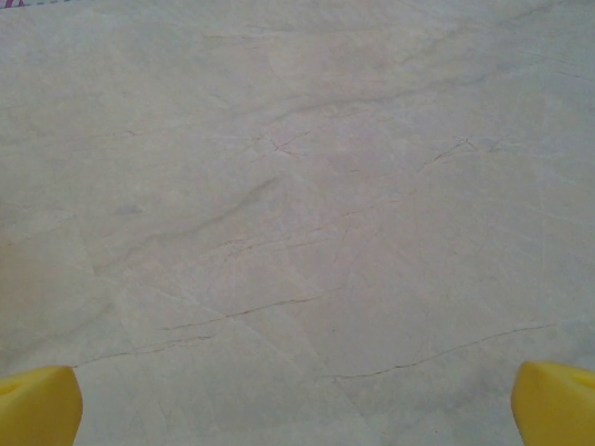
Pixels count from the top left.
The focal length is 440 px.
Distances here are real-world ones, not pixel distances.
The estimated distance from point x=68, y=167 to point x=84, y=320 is 99 mm.
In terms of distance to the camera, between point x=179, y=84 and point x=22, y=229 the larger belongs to point x=179, y=84.
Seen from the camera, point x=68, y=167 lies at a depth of 233 mm.
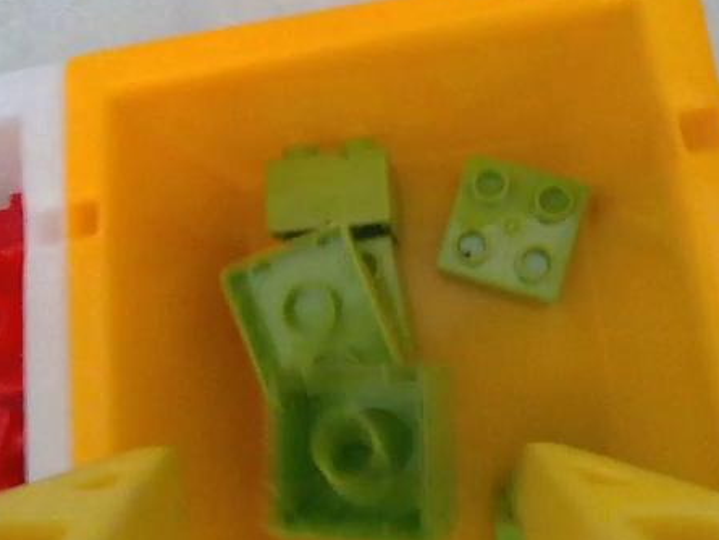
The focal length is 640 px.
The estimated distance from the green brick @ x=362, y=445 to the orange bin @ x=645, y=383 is 64 mm.
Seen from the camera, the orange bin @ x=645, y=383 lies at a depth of 141 mm.
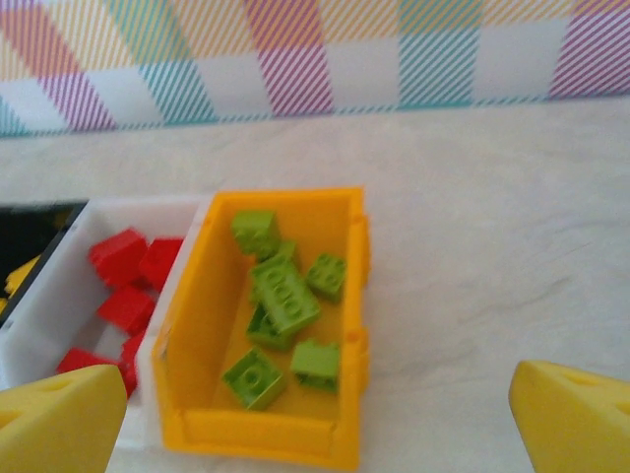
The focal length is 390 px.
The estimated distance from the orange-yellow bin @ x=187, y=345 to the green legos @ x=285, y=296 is 75 mm.
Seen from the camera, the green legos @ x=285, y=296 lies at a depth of 281 mm.
